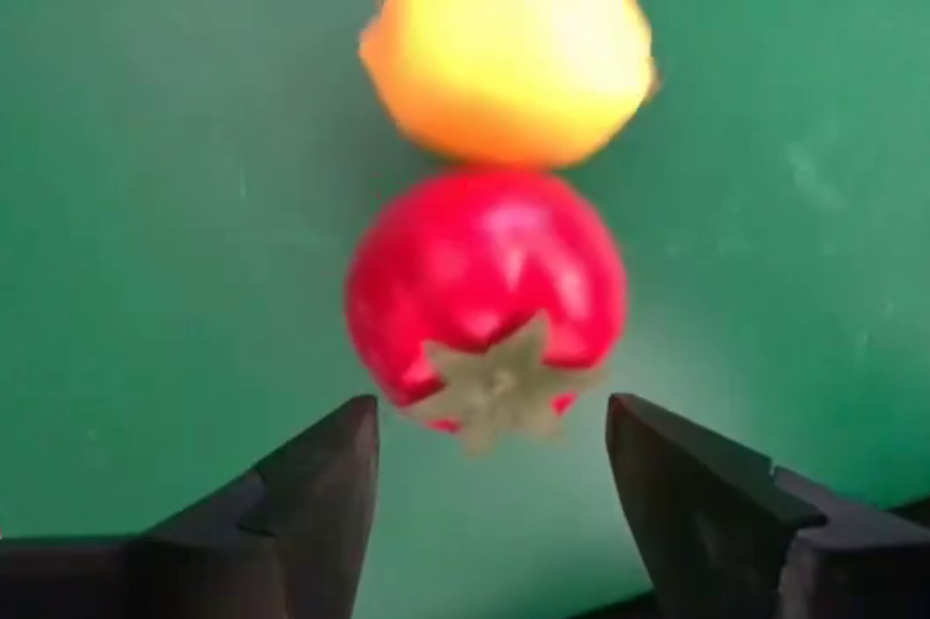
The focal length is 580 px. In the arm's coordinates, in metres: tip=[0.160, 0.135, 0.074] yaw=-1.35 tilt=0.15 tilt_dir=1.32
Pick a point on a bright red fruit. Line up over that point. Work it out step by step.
Bright red fruit: pixel (487, 302)
Going straight down, the gripper lands at: (507, 396)
Error right in the image ≈ -0.005 m
Error up in the image ≈ 0.021 m
Image right, in the arm's axes = (cos(yaw), sin(yaw)) = (cos(-1.35), sin(-1.35)) = (0.219, -0.976)
Image up, in the arm's axes = (-sin(yaw), cos(yaw)) = (0.976, 0.219)
Move = error right × image right + error up × image up = -0.005 × (0.219, -0.976) + 0.021 × (0.976, 0.219) = (0.019, 0.009) m
Goal = tip + move = (0.160, 0.135) + (0.019, 0.009) = (0.179, 0.144) m
Distance to move = √(0.019² + 0.009²) = 0.021 m
Lined up before the move (within 0.02 m)? 0.021 ≥ 0.02, so no
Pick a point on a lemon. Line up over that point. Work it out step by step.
Lemon: pixel (515, 78)
Going straight down, the gripper lands at: (507, 396)
Error right in the image ≈ -0.001 m
Error up in the image ≈ 0.064 m
Image right, in the arm's axes = (cos(yaw), sin(yaw)) = (cos(-1.35), sin(-1.35)) = (0.219, -0.976)
Image up, in the arm's axes = (-sin(yaw), cos(yaw)) = (0.976, 0.219)
Move = error right × image right + error up × image up = -0.001 × (0.219, -0.976) + 0.064 × (0.976, 0.219) = (0.062, 0.015) m
Goal = tip + move = (0.160, 0.135) + (0.062, 0.015) = (0.222, 0.150) m
Distance to move = √(0.062² + 0.015²) = 0.064 m
Lined up before the move (within 0.02 m)? 0.064 ≥ 0.02, so no
